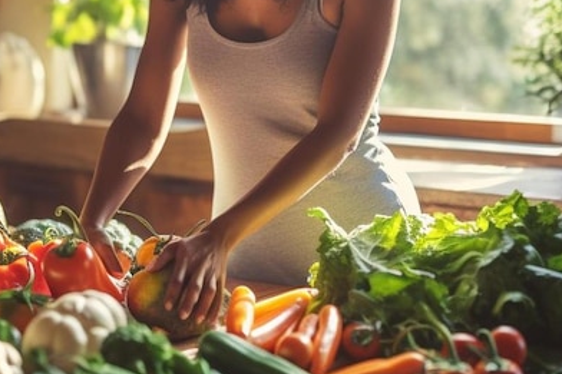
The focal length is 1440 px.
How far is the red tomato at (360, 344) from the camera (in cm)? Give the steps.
Endpoints: (358, 322), (358, 361)
True size ≈ 4.6 cm
Size in the image = 361 − 322 = 39 px
Depth = focal length × true size / size in the image = 1440 × 4.6 / 39 = 169.8 cm
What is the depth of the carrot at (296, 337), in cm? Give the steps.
Endpoints: (313, 312), (302, 368)
True size ≈ 6.4 cm
Size in the image = √((313 − 302)² + (368 − 312)²) = 57 px
Depth = focal length × true size / size in the image = 1440 × 6.4 / 57 = 161.7 cm
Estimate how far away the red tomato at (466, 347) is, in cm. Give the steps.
Endpoints: (443, 342), (480, 360)
True size ≈ 4.7 cm
Size in the image = √((480 − 443)² + (360 − 342)²) = 41 px
Depth = focal length × true size / size in the image = 1440 × 4.7 / 41 = 165.1 cm
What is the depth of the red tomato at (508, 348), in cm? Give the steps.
Endpoints: (505, 325), (520, 366)
True size ≈ 5.1 cm
Size in the image = √((520 − 505)² + (366 − 325)²) = 44 px
Depth = focal length × true size / size in the image = 1440 × 5.1 / 44 = 166.9 cm
